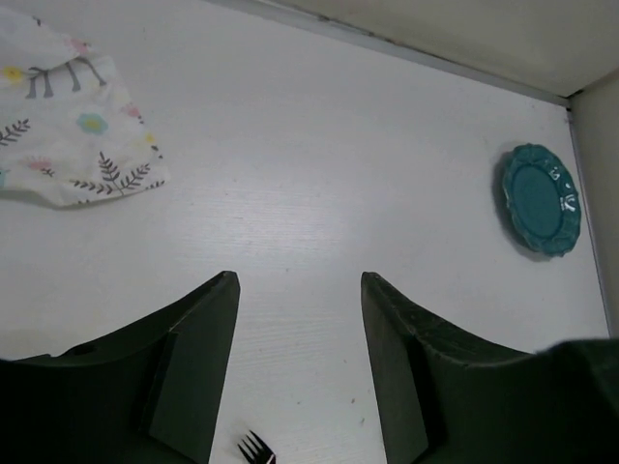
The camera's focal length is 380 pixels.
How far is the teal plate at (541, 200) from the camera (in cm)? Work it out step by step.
True size: about 20.3 cm
Edges: (526, 144), (556, 256)
Size in the image = sqrt((556 - 526)^2 + (256 - 144)^2) = 116 px
Distance = focal length * true size / size in the image = 380 * 20.3 / 116 = 66.5 cm
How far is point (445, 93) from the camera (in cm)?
62.2
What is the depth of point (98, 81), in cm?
38.6
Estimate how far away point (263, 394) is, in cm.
40.1
